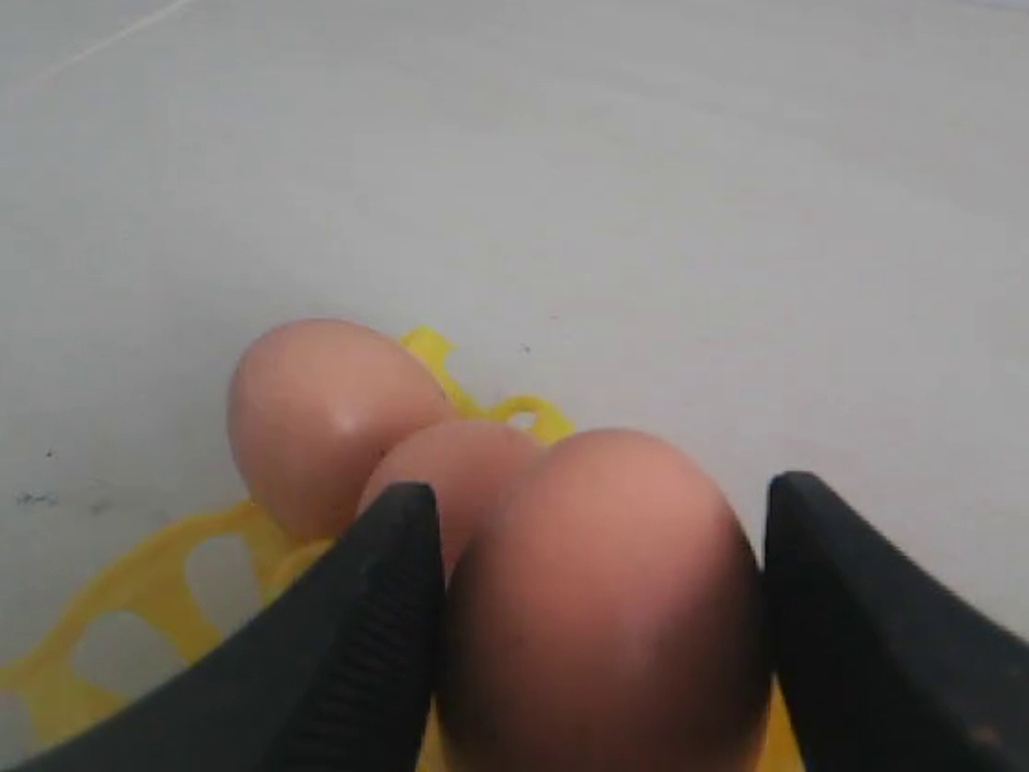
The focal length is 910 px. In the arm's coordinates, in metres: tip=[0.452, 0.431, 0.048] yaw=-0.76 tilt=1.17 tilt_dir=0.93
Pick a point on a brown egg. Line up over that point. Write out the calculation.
Brown egg: pixel (601, 608)
Going straight down, the gripper lands at: (600, 548)
Error right in the image: about 0.004 m
Error up in the image: about -0.016 m
Image right, in the arm's axes = (cos(yaw), sin(yaw)) = (cos(-0.76), sin(-0.76)) = (0.725, -0.689)
Image up, in the arm's axes = (-sin(yaw), cos(yaw)) = (0.689, 0.725)
Move = error right * image right + error up * image up = 0.004 * (0.725, -0.689) + (-0.016) * (0.689, 0.725) = (-0.008, -0.014) m
Target = tip + move = (0.452, 0.431) + (-0.008, -0.014) = (0.444, 0.417) m
Length of the move = sqrt((-0.008)^2 + (-0.014)^2) = 0.016 m
Lined up before the move (within 0.02 m)? 0.016 < 0.02, so yes
